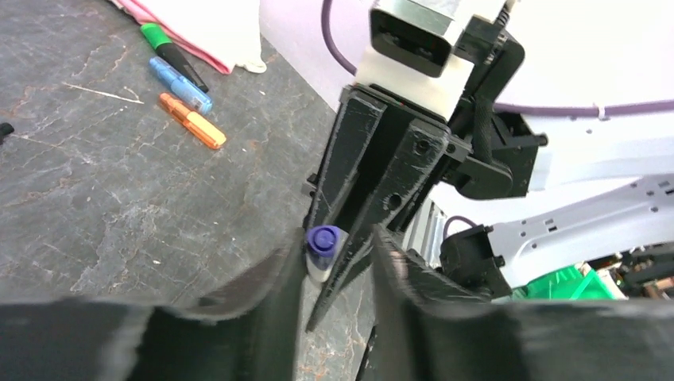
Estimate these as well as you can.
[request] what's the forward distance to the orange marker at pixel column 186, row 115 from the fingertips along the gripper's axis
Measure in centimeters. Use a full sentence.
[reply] Moving straight along its axis, the tool tip reaches the level of the orange marker at pixel column 186, row 115 after 23.4 cm.
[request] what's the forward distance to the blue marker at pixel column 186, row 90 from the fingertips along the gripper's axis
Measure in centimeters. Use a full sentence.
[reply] Moving straight along its axis, the tool tip reaches the level of the blue marker at pixel column 186, row 90 after 26.6 cm.
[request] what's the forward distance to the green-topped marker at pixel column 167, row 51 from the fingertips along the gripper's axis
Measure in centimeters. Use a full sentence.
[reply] Moving straight along its axis, the tool tip reaches the level of the green-topped marker at pixel column 167, row 51 after 32.4 cm.
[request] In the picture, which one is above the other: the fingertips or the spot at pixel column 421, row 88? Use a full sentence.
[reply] In the picture, the spot at pixel column 421, row 88 is above the fingertips.
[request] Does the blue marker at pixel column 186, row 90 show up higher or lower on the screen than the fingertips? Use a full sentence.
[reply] In the picture, the blue marker at pixel column 186, row 90 appears higher than the fingertips.
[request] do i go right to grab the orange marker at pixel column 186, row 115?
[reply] no
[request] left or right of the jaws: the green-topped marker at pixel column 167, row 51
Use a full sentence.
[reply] The side of the gripper that the green-topped marker at pixel column 167, row 51 is on is the left.
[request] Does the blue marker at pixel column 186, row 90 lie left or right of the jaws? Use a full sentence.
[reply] The blue marker at pixel column 186, row 90 lies to the gripper's left.
